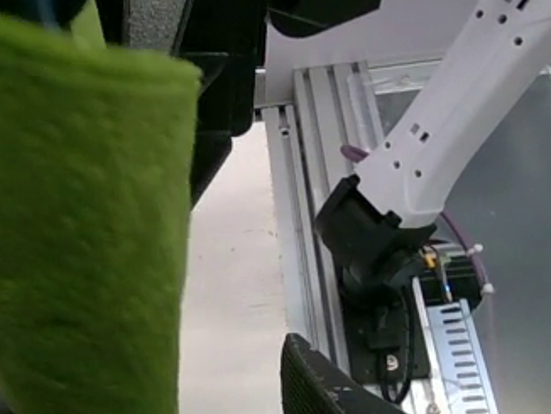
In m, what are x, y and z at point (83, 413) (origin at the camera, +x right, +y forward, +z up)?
(-0.023, 0.077, -0.025)

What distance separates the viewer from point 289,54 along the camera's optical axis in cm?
82.2

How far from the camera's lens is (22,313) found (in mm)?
60

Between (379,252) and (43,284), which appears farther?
(379,252)

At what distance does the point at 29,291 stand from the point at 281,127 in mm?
747

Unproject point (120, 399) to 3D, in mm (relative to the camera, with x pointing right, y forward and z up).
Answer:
(-19, 76, -23)

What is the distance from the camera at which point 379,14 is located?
792 mm

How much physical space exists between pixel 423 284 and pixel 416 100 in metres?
0.224

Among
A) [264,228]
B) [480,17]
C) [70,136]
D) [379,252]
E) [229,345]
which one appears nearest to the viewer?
[70,136]

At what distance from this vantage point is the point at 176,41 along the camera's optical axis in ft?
0.493

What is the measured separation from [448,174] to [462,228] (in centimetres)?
20.1

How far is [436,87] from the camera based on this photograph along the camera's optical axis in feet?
1.608

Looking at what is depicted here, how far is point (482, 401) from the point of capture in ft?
1.934

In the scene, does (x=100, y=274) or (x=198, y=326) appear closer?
(x=100, y=274)

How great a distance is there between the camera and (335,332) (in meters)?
0.631

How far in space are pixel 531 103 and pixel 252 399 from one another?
1.505 feet

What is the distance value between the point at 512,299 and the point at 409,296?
3.84 inches

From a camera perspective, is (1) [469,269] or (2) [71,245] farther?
(1) [469,269]

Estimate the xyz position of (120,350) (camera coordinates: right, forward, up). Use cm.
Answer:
(-1.6, 6.8, -1.5)

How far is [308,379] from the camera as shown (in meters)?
0.117

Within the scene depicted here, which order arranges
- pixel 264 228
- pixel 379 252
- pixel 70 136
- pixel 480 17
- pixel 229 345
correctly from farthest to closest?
1. pixel 264 228
2. pixel 229 345
3. pixel 379 252
4. pixel 480 17
5. pixel 70 136

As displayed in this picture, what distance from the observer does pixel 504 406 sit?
588mm
